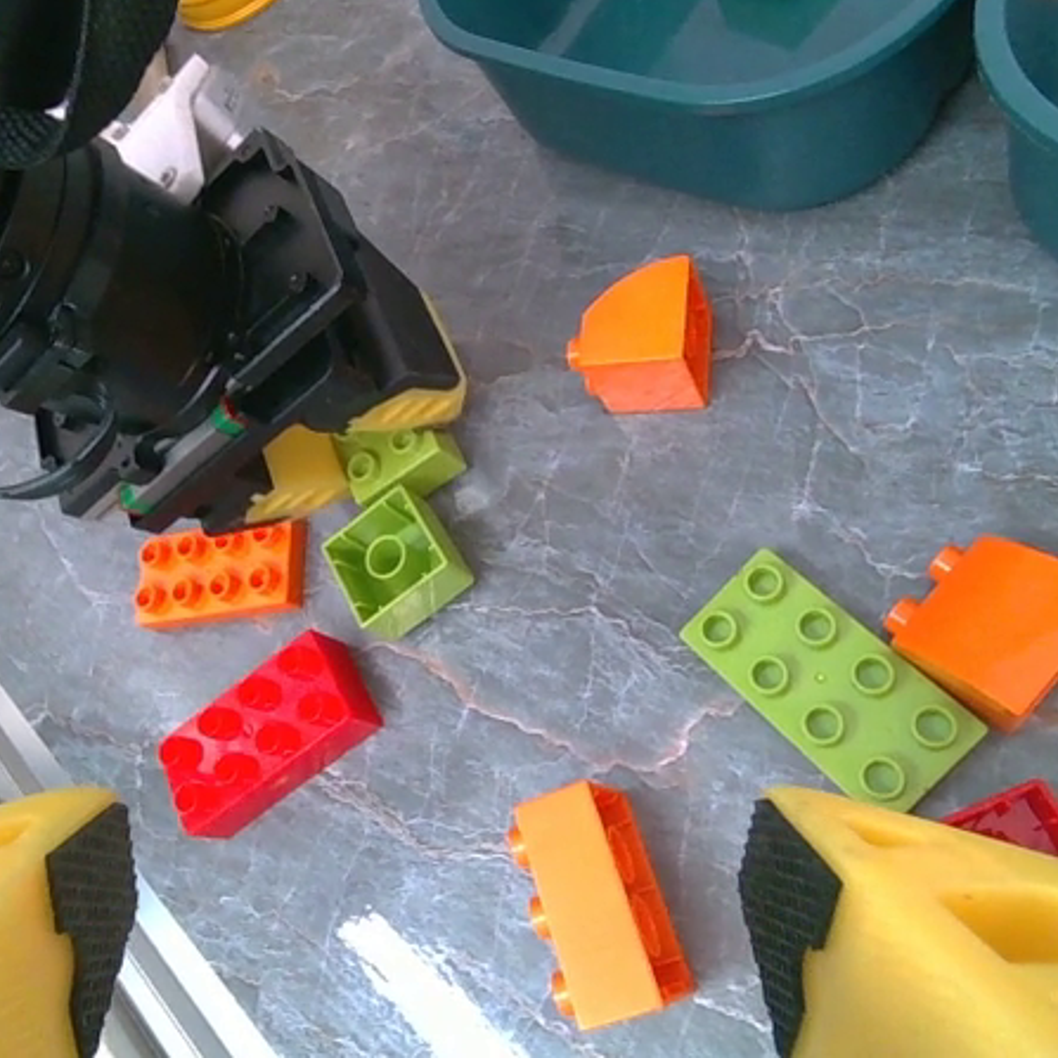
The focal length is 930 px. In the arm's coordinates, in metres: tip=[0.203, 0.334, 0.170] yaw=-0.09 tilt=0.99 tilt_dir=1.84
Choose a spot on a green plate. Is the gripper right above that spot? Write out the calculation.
Green plate: at (820, 678)
Where the gripper would land: (740, 881)
Gap right in the picture ≈ 0.026 m
Gap up in the picture ≈ 0.043 m
Picture right, in the arm's axes = (cos(yaw), sin(yaw)) = (cos(-0.09), sin(-0.09)) = (0.996, -0.090)
Picture up, in the arm's axes = (-sin(yaw), cos(yaw)) = (0.090, 0.996)
Move = gap right × picture right + gap up × picture up = 0.026 × (0.996, -0.090) + 0.043 × (0.090, 0.996) = (0.030, 0.040) m
Goal = tip + move = (0.203, 0.334) + (0.030, 0.040) = (0.233, 0.374) m
Distance to move = √(0.030² + 0.040²) = 0.050 m
Lined up (within 0.02 m)? 0.050 ≥ 0.02, so no
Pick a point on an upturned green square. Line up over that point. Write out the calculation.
Upturned green square: at (398, 559)
Where the gripper would land: (740, 881)
Gap right in the picture ≈ -0.084 m
Gap up in the picture ≈ 0.090 m
Picture right, in the arm's axes = (cos(yaw), sin(yaw)) = (cos(-0.09), sin(-0.09)) = (0.996, -0.090)
Picture up, in the arm's axes = (-sin(yaw), cos(yaw)) = (0.090, 0.996)
Move = gap right × picture right + gap up × picture up = -0.084 × (0.996, -0.090) + 0.090 × (0.090, 0.996) = (-0.076, 0.097) m
Goal = tip + move = (0.203, 0.334) + (-0.076, 0.097) = (0.127, 0.431) m
Distance to move = √((-0.076)² + 0.097²) = 0.123 m
Lined up before the move (within 0.02 m)? 0.123 ≥ 0.02, so no
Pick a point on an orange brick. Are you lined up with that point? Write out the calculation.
Orange brick: at (602, 902)
Where the gripper would land: (740, 881)
Gap right in the picture ≈ -0.024 m
Gap up in the picture ≈ -0.005 m
Picture right, in the arm's axes = (cos(yaw), sin(yaw)) = (cos(-0.09), sin(-0.09)) = (0.996, -0.090)
Picture up, in the arm's axes = (-sin(yaw), cos(yaw)) = (0.090, 0.996)
Move = gap right × picture right + gap up × picture up = -0.024 × (0.996, -0.090) + (-0.005) × (0.090, 0.996) = (-0.024, -0.003) m
Goal = tip + move = (0.203, 0.334) + (-0.024, -0.003) = (0.179, 0.331) m
Distance to move = √((-0.024)² + (-0.003)²) = 0.024 m
Lined up (within 0.02 m)? 0.024 ≥ 0.02, so no
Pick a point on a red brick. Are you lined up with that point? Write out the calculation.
Red brick: at (271, 727)
Where the gripper would land: (740, 881)
Gap right in the picture ≈ -0.122 m
Gap up in the picture ≈ 0.042 m
Picture right, in the arm's axes = (cos(yaw), sin(yaw)) = (cos(-0.09), sin(-0.09)) = (0.996, -0.090)
Picture up, in the arm's axes = (-sin(yaw), cos(yaw)) = (0.090, 0.996)
Move = gap right × picture right + gap up × picture up = -0.122 × (0.996, -0.090) + 0.042 × (0.090, 0.996) = (-0.118, 0.053) m
Goal = tip + move = (0.203, 0.334) + (-0.118, 0.053) = (0.085, 0.387) m
Distance to move = √((-0.118)² + 0.053²) = 0.129 m
Lined up (within 0.02 m)? 0.129 ≥ 0.02, so no
